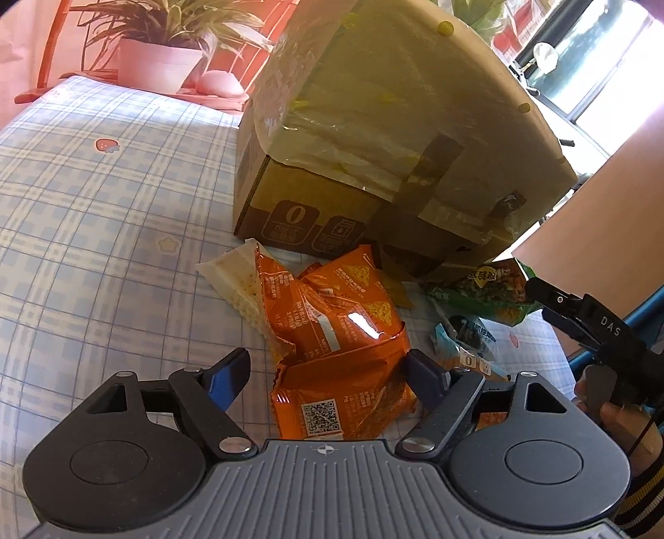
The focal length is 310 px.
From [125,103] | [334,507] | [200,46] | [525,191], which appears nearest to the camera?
[334,507]

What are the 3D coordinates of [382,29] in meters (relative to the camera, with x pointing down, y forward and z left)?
(-0.131, 0.120, -0.028)

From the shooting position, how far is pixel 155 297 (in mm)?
166

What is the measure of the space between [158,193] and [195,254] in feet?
0.231

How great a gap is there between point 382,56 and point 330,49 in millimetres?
29

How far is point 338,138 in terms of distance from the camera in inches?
6.87

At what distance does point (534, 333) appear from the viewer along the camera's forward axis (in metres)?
0.421

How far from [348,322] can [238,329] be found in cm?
8.9

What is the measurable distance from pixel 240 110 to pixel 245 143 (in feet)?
0.909

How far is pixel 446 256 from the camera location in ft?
0.946

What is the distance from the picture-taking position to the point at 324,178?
198 millimetres

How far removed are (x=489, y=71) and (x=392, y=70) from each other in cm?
6.6

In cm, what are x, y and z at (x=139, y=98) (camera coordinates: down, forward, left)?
(-23.5, 29.3, 24.8)

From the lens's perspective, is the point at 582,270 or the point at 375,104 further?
the point at 582,270

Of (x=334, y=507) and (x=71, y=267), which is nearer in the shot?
(x=334, y=507)

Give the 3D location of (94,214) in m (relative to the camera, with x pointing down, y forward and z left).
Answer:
(-0.046, 0.173, 0.172)

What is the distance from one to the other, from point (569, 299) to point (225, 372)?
24.4cm

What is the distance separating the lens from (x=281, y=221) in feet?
0.732

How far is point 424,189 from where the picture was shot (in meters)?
0.214

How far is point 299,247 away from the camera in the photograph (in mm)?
249

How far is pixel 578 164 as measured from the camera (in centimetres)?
100.8

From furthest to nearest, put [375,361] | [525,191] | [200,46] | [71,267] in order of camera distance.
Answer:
[200,46], [525,191], [71,267], [375,361]

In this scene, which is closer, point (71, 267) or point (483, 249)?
point (71, 267)
